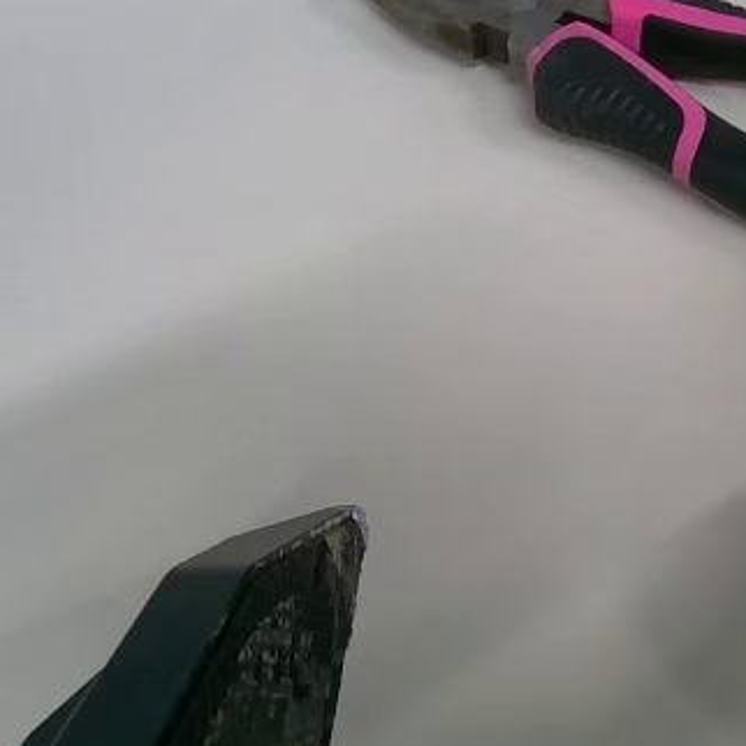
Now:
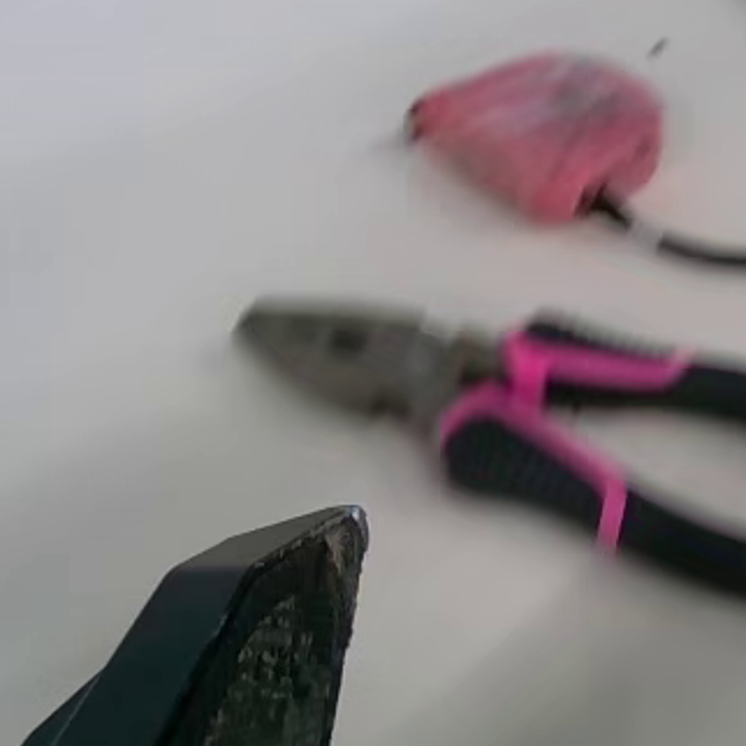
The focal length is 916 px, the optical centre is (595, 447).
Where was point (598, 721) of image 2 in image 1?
[646, 314]
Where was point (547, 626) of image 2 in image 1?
[610, 234]
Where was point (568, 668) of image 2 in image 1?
[624, 269]
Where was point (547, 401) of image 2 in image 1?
[644, 53]
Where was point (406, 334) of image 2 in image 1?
out of view
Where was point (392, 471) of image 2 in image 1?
[483, 94]
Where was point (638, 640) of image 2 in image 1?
[696, 257]
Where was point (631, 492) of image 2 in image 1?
[710, 119]
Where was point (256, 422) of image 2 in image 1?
[361, 43]
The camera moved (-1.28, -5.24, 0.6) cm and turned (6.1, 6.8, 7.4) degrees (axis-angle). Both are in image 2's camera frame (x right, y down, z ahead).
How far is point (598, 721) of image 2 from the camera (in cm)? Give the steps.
Same point in image 1: (646, 314)
Lens distortion: small
Corrected for the turn = (646, 314) rotated by (-6.1, -6.8, -7.4) degrees = (526, 414)
Disparity in y = 414 - 721 = -307 px
Pixels from centre = 414 - 447 = -33 px
Depth = (focal length * move down - pixels from centre * move ahead) / disparity = (916 * (-5.24) - (-33) * 0.6) / (-307) = (-4799.84 - (-19.8)) / (-307) = -4780.04 / (-307) = 15.6 cm
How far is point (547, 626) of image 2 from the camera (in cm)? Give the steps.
Same point in image 1: (610, 234)
Lens distortion: small
Corrected for the turn = (610, 234) rotated by (-6.1, -6.8, -7.4) degrees = (481, 340)
Disparity in y = 340 - 626 = -286 px
Pixels from centre = 340 - 447 = -107 px
Depth = (focal length * move down - pixels from centre * move ahead) / disparity = (916 * (-5.24) - (-107) * 0.6) / (-286) = (-4799.84 - (-64.2)) / (-286) = -4735.64 / (-286) = 16.6 cm
